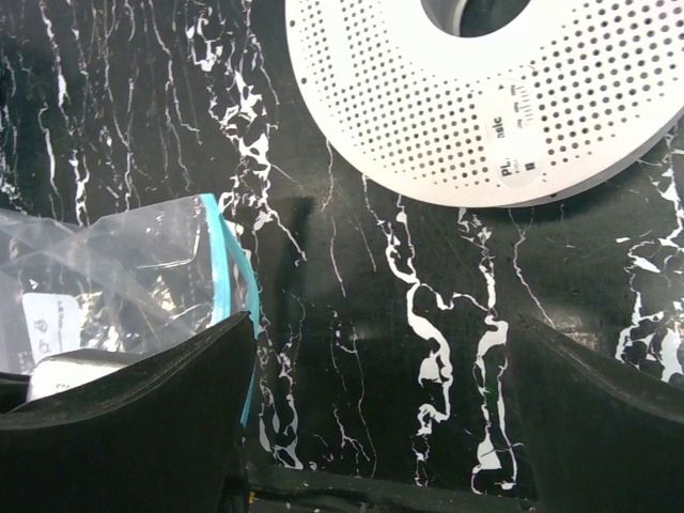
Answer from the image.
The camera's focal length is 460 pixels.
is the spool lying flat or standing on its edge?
It's lying flat.

is point (522,289) behind the white perforated disc @ (530,96) depth-wise
Write 1 for yes and 0 for no.
1

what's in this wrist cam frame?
Two dark gripper fingers over a black surface with white marble-like veins, with a white perforated spool at the top right and a clear plastic bag with a light blue edge on the left.

